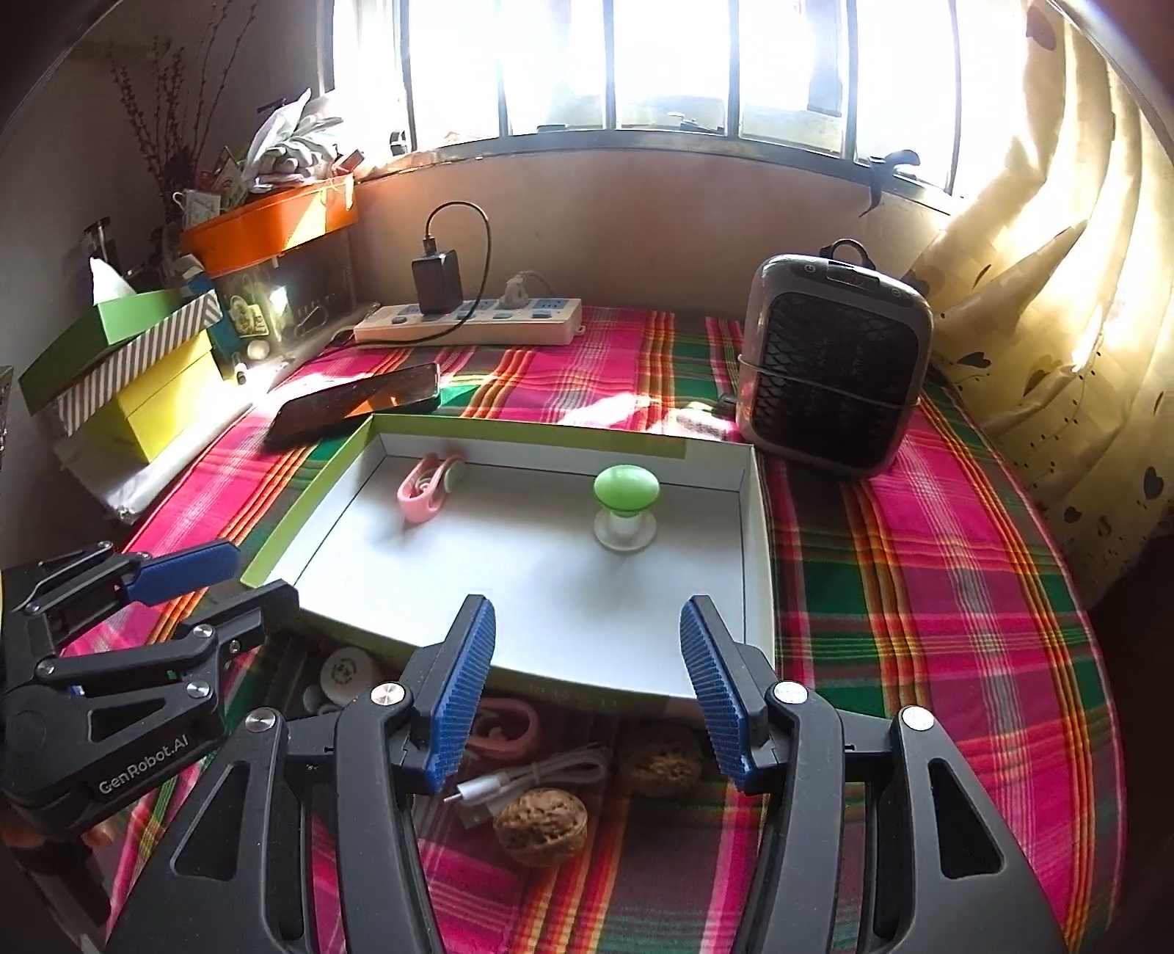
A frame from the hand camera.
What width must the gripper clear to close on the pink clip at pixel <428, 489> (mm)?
Approx. 27 mm.
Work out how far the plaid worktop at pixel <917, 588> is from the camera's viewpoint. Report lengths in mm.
Approx. 199 mm.
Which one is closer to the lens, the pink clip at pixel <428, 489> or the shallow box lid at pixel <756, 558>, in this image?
The shallow box lid.
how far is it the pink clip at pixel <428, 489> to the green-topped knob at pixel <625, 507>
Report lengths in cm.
Approx. 10.9 cm.
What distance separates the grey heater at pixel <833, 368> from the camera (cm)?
Approx. 22.3 cm.
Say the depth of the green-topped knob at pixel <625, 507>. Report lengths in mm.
Approx. 209 mm.
